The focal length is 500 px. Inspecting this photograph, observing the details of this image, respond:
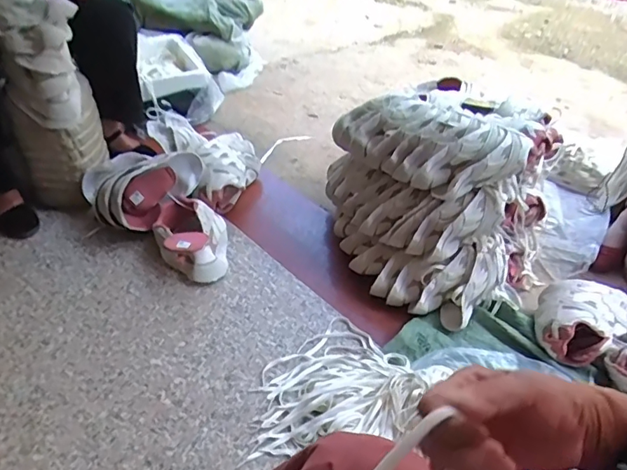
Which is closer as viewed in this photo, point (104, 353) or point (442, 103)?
point (104, 353)

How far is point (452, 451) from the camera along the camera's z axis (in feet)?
1.016

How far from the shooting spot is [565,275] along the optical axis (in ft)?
4.060

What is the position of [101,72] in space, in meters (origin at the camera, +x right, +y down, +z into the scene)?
(-0.604, -0.462, 1.426)

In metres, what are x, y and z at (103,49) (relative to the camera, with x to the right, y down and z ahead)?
(-0.579, -0.512, 1.381)

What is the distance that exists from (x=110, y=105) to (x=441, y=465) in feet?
4.790

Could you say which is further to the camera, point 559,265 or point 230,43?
point 230,43

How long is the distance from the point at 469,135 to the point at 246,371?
2.005ft

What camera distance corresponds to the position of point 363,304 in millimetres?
1126

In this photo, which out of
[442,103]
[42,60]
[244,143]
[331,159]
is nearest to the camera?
[42,60]

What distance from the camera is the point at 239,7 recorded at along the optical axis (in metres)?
2.320

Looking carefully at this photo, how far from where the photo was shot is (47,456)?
2.796ft

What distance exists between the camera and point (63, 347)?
3.320 ft

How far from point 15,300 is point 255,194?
0.663 metres

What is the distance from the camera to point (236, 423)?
89.1 centimetres

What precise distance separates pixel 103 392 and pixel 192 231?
0.384 meters

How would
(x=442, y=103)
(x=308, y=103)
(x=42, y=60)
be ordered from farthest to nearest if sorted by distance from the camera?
(x=308, y=103) > (x=442, y=103) > (x=42, y=60)

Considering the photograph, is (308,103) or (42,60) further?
(308,103)

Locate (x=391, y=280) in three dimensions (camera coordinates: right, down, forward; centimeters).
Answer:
(16.4, 9.6, 105.5)

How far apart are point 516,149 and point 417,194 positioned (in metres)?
0.207

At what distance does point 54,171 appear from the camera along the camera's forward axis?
50.14 inches

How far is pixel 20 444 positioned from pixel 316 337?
0.557 meters

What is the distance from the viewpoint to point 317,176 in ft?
4.910
